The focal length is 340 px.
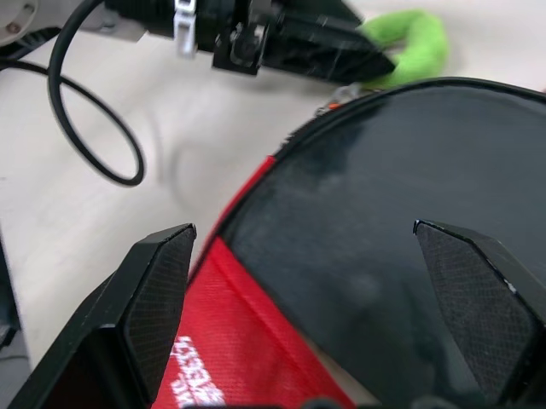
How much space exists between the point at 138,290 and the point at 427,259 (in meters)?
0.08

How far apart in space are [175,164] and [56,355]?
20.2 cm

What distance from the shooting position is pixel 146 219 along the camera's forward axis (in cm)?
22.5

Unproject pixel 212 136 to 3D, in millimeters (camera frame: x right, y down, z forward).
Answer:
(-42, -51, 252)

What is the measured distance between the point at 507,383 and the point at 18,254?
0.944ft

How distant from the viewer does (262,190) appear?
18.4 centimetres

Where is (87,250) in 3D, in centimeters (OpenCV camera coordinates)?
(-12.2, 3.2, 22.5)

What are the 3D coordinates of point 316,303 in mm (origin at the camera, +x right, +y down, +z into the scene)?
(20, 43, 144)

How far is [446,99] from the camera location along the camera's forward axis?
0.595 ft

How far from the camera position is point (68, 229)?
0.793 ft

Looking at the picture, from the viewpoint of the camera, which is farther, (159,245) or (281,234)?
(281,234)

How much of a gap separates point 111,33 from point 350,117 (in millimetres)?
149

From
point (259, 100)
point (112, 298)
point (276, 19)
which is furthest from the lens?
point (259, 100)

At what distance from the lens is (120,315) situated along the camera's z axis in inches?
2.37

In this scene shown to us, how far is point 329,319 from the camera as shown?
0.456 ft

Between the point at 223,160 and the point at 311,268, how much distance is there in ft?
0.37

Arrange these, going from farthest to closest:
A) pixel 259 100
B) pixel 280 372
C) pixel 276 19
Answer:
1. pixel 259 100
2. pixel 276 19
3. pixel 280 372

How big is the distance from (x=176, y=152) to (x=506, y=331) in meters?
0.23

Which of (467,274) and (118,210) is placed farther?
(118,210)

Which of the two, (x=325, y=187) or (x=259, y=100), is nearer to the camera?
(x=325, y=187)

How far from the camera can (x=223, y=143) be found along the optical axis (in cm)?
24.4

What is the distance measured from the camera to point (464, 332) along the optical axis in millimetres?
78

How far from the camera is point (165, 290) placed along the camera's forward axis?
0.255 ft
